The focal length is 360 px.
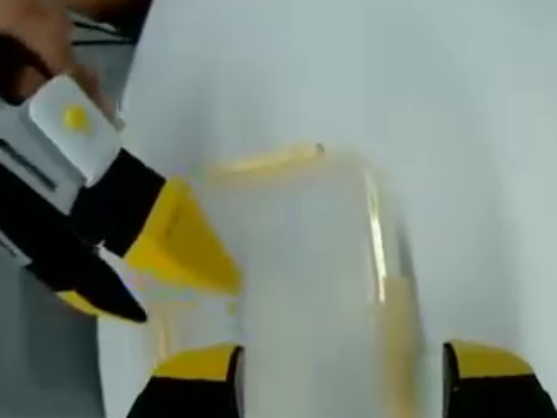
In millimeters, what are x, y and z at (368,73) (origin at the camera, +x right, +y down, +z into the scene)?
(62, -96, 236)

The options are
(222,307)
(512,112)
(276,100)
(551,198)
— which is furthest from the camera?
(276,100)

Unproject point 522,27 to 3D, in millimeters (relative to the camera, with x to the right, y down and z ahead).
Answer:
(174, -132, 192)

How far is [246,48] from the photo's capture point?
0.297m

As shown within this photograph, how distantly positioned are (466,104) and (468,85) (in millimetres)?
15

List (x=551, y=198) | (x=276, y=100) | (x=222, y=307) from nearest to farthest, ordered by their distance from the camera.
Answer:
(x=551, y=198)
(x=222, y=307)
(x=276, y=100)

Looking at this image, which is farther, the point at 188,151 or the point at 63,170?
the point at 188,151

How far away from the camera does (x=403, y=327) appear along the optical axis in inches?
7.17

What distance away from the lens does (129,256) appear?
10.6 cm

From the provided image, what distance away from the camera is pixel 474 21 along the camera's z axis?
21.0 cm

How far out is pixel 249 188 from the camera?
0.824 ft

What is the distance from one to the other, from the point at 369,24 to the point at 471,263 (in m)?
0.195

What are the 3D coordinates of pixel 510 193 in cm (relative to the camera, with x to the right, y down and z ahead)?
(13.1, -0.6, 17.3)

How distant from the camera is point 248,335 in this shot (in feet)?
0.729

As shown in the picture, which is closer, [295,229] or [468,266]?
[468,266]

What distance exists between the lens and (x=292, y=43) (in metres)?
0.275

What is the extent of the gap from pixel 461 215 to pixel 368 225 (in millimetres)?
55

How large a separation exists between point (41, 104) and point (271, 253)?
6.80 inches

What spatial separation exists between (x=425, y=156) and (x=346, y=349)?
0.410ft

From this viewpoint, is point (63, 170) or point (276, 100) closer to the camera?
point (63, 170)

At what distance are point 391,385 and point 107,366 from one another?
0.238 meters

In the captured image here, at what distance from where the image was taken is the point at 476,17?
210mm

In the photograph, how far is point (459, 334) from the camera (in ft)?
0.549
